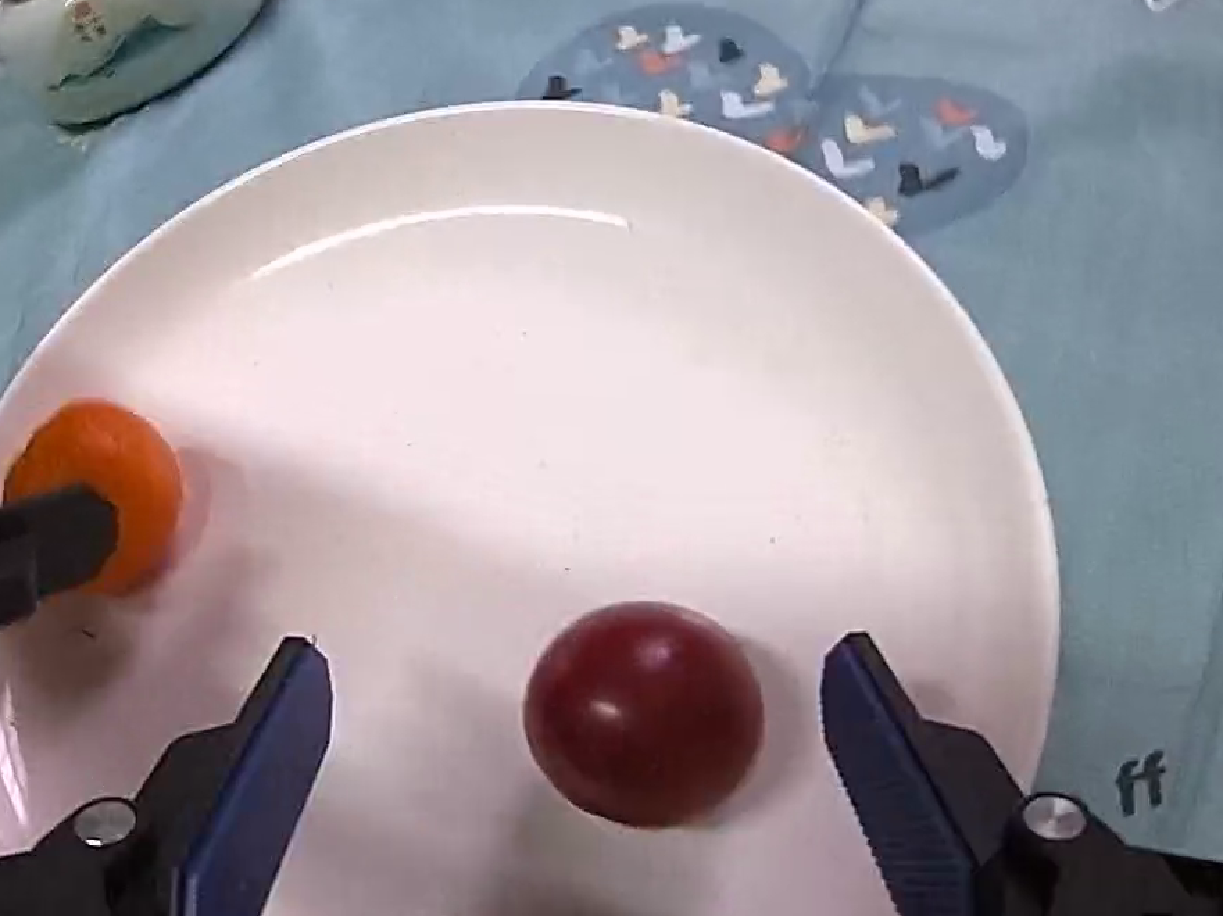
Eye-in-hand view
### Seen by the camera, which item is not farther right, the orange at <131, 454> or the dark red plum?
the orange

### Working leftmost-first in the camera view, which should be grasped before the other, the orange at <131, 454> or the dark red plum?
the orange

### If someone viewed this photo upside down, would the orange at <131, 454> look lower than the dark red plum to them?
yes

